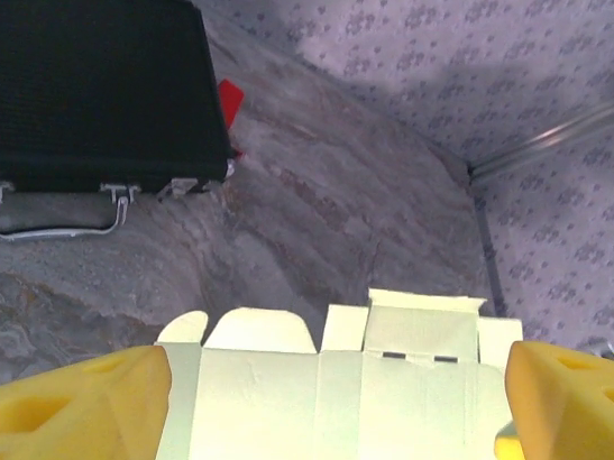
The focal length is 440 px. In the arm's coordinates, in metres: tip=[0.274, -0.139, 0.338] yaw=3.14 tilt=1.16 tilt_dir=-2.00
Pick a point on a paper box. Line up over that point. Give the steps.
Paper box: at (400, 392)
Going straight down, the gripper lands at: (10, 432)
Offset right in the image ~ 0.255 m
Offset up in the image ~ 0.037 m
Image right, in the arm's axes = (cos(yaw), sin(yaw)) = (cos(3.14), sin(3.14)) = (-1.000, 0.002)
Image up, in the arm's axes = (-sin(yaw), cos(yaw)) = (-0.002, -1.000)
Move = offset right * image right + offset up * image up = 0.255 * (-1.000, 0.002) + 0.037 * (-0.002, -1.000) = (-0.255, -0.036) m
Target = tip + move = (0.274, -0.139) + (-0.255, -0.036) = (0.019, -0.175) m
Distance to move = sqrt((-0.255)**2 + (-0.036)**2) = 0.258 m
Lined up already (within 0.02 m)? 0.258 >= 0.02, so no
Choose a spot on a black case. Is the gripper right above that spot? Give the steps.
Black case: at (91, 89)
Going straight down, the gripper lands at: (10, 432)
Offset right in the image ~ -0.036 m (measured in the arm's xy plane; from this camera angle, the point appears right of the landing spot)
Offset up in the image ~ 0.244 m
Image right, in the arm's axes = (cos(yaw), sin(yaw)) = (cos(3.14), sin(3.14)) = (-1.000, 0.002)
Image up, in the arm's axes = (-sin(yaw), cos(yaw)) = (-0.002, -1.000)
Move = offset right * image right + offset up * image up = -0.036 * (-1.000, 0.002) + 0.244 * (-0.002, -1.000) = (0.036, -0.244) m
Target = tip + move = (0.274, -0.139) + (0.036, -0.244) = (0.310, -0.383) m
Distance to move = sqrt(0.036**2 + (-0.244)**2) = 0.247 m
Lined up (within 0.02 m)? 0.247 >= 0.02, so no
